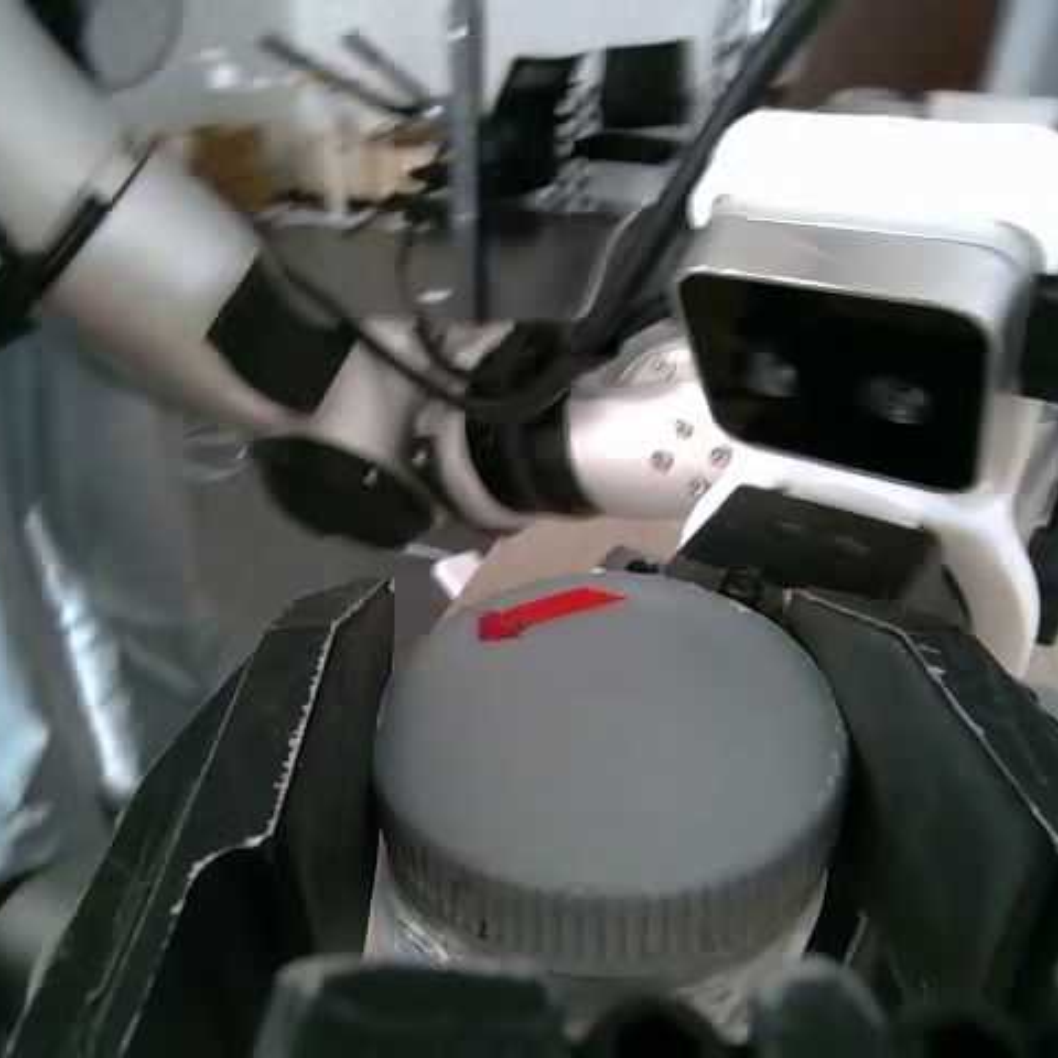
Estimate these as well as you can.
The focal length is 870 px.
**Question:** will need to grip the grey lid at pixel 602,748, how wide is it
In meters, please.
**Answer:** 0.04 meters.

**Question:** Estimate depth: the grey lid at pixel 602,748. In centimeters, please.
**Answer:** 8 centimeters.

